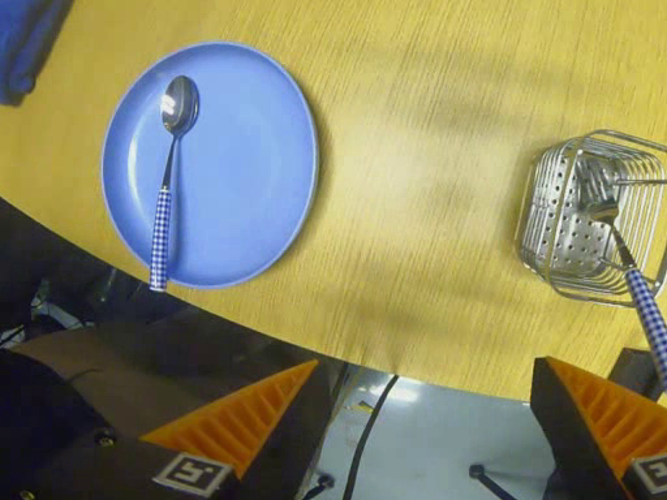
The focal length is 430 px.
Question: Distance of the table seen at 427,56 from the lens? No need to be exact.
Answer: Around 29cm.

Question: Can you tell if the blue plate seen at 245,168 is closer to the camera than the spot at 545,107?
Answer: No

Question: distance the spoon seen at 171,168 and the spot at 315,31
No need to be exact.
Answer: 17cm or so.

